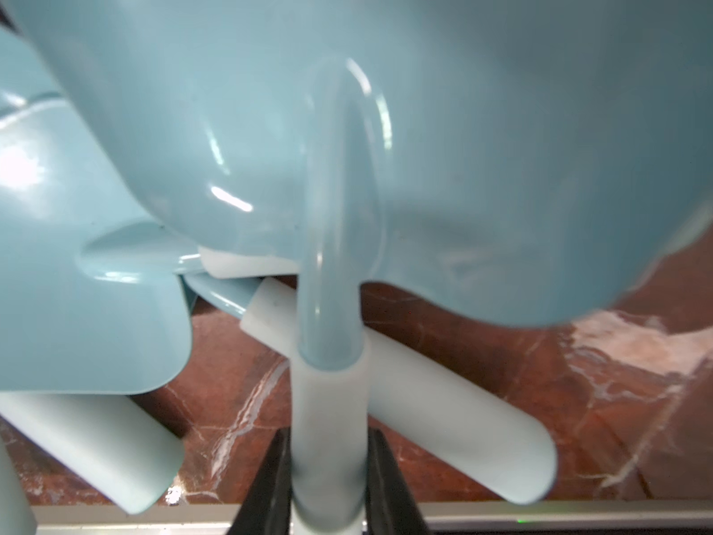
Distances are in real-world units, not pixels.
[request] How far are point (612, 312) and point (567, 360) from each other? Reply in plain English.
[reply] Approximately 2.2 centimeters.
[request] I want to know how far point (188, 343) is from the camera. Reply in plain English.
[reply] Looks like 8.2 centimeters.
[request] From the viewpoint of this shot, is point (567, 360) under 15 centimeters away? (Y/N)
[reply] Y.
[request] Checking: how far is point (130, 446) from my camera right now? Reply in plain English.
[reply] 9.9 centimeters, roughly.
[request] Depth check: which is nearer the camera, point (561, 514) or point (238, 340)? Reply in plain English.
[reply] point (238, 340)
